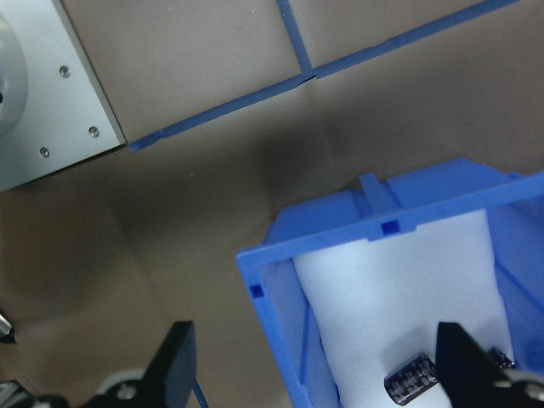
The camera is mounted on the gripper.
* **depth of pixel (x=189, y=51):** 14 in
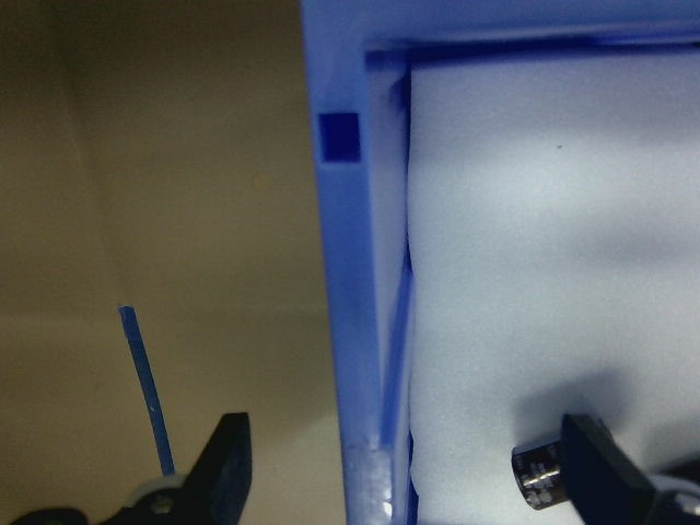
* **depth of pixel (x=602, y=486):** 5 in
